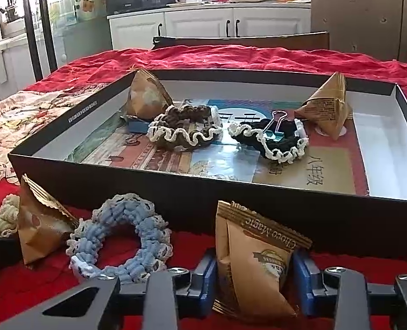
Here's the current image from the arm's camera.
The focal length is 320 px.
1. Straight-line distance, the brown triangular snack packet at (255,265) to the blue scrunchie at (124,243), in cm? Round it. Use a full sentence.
Measured in 3D, the distance from the brown triangular snack packet at (255,265) to the blue scrunchie at (124,243) is 10 cm.
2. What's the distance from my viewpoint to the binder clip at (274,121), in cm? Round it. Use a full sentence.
The estimated depth of the binder clip at (274,121) from the camera is 28 cm.
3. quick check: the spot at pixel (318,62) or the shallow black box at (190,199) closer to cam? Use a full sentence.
Of the spot at pixel (318,62) and the shallow black box at (190,199), the lower depth value goes to the shallow black box at (190,199).
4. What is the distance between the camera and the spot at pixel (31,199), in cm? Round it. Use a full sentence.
The spot at pixel (31,199) has a depth from the camera of 19 cm.
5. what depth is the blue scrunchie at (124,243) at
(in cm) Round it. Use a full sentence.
Seen from the camera, the blue scrunchie at (124,243) lies at a depth of 19 cm.
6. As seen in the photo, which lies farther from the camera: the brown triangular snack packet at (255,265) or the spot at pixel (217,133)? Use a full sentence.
From the camera's viewpoint, the farther of the brown triangular snack packet at (255,265) and the spot at pixel (217,133) is the spot at pixel (217,133).
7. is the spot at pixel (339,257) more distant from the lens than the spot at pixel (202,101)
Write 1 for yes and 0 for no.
0
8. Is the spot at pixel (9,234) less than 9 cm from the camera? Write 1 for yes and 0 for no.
0
